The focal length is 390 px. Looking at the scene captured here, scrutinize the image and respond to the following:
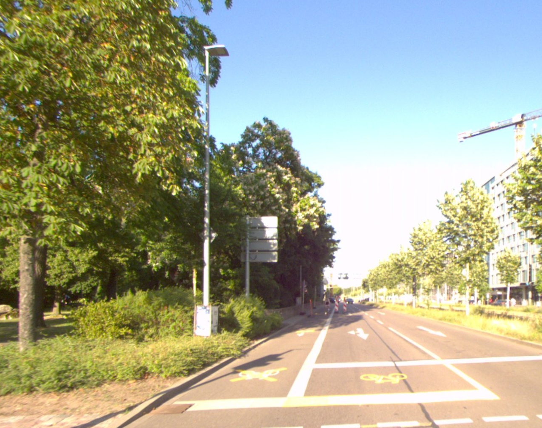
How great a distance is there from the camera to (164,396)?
665 cm

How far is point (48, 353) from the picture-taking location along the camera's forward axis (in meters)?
8.61

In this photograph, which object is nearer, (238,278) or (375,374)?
(375,374)

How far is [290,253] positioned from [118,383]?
82.7 ft

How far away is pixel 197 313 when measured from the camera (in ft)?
38.5

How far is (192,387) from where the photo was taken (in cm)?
721

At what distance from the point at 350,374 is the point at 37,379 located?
17.4 feet

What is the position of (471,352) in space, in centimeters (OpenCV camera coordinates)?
(553, 370, 930)

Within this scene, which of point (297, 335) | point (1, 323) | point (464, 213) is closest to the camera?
point (297, 335)

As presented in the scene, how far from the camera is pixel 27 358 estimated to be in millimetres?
8051

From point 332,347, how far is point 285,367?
12.2 ft

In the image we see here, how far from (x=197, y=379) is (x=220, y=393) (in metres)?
1.02

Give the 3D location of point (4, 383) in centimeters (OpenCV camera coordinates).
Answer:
(-420, 281, 705)

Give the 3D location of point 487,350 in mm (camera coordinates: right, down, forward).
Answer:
(6102, 3724, 9432)

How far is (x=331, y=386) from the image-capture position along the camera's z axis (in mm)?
6727

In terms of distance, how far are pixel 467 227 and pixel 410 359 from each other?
42.3 feet

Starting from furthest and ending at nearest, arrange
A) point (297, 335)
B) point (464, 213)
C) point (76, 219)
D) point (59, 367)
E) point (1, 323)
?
1. point (1, 323)
2. point (464, 213)
3. point (297, 335)
4. point (76, 219)
5. point (59, 367)

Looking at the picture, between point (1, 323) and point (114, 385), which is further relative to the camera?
point (1, 323)

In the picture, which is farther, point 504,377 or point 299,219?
point 299,219

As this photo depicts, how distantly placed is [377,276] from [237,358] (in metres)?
52.0

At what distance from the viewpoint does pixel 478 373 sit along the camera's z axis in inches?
271

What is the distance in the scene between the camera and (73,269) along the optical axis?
30.0 metres

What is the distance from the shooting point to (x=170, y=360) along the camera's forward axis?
7891 mm
